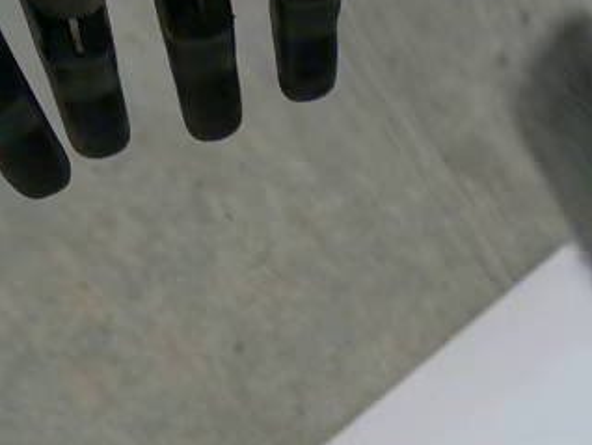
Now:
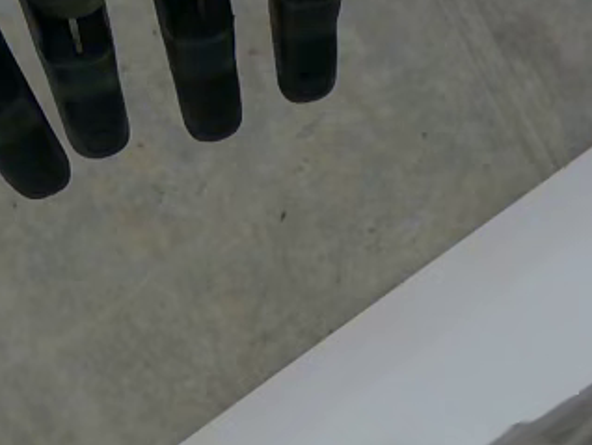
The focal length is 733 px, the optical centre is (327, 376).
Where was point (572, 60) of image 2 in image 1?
[520, 177]
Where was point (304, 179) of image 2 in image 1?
[259, 310]
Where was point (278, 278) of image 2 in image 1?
[237, 414]
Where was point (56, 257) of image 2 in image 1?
out of view
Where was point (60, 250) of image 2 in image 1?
out of view
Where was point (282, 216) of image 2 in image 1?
[238, 350]
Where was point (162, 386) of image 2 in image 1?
out of view
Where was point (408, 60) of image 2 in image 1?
[359, 185]
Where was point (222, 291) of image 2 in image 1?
[178, 432]
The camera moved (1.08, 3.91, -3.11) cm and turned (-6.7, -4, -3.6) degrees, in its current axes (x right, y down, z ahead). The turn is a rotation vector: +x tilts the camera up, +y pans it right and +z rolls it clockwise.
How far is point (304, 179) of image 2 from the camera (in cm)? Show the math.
Same point in image 1: (259, 310)
Lens distortion: small
With the camera's turn undone = (259, 310) rotated by (6.7, 4, 3.6) degrees = (317, 220)
Parallax in y = 220 - 179 = 41 px
Pixels from centre = 220 - 376 = -156 px
Depth = (focal length * move down - pixels from centre * move ahead) / parallax = (733 * 3.91 - (-156) * (-3.11)) / 41 = (2866.03 - 485.16) / 41 = 2380.87 / 41 = 58.1 cm
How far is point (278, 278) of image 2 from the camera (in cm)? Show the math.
Same point in image 1: (237, 414)
Lens distortion: small
With the camera's turn undone = (237, 414) rotated by (6.7, 4, 3.6) degrees = (289, 324)
Parallax in y = 324 - 278 = 46 px
Pixels from centre = 324 - 376 = -52 px
Depth = (focal length * move down - pixels from centre * move ahead) / parallax = (733 * 3.91 - (-52) * (-3.11)) / 46 = (2866.03 - 161.72) / 46 = 2704.31 / 46 = 58.8 cm
